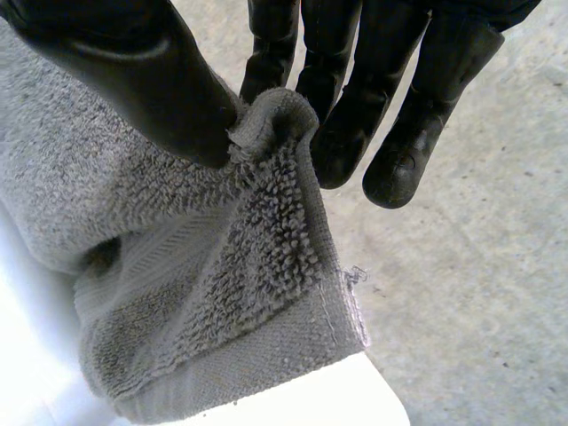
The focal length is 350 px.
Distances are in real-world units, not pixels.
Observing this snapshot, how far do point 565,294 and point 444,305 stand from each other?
18.8 centimetres

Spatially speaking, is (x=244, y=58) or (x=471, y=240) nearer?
(x=471, y=240)

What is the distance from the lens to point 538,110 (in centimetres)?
56.9

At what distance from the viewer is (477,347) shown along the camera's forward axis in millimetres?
633

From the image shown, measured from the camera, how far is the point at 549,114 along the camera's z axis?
0.56 m

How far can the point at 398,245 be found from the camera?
679 mm

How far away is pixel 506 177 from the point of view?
0.60 metres

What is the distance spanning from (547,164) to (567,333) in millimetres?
282

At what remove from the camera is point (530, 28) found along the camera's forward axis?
1.857 feet

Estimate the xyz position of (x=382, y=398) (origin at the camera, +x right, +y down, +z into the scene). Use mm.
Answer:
(193, 357, 656)

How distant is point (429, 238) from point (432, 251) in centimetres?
2.6

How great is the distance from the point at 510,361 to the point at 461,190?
31.5cm

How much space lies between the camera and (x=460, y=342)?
64.5 cm

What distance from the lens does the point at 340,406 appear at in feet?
1.79

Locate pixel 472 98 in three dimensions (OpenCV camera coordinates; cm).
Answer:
(33.6, -19.5, 60.8)

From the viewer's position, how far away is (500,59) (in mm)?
586

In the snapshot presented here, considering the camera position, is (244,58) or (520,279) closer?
(520,279)

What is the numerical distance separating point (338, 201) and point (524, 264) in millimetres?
344

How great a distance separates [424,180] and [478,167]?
0.09m

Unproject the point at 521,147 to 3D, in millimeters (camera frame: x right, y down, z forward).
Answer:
(405, -105, 583)
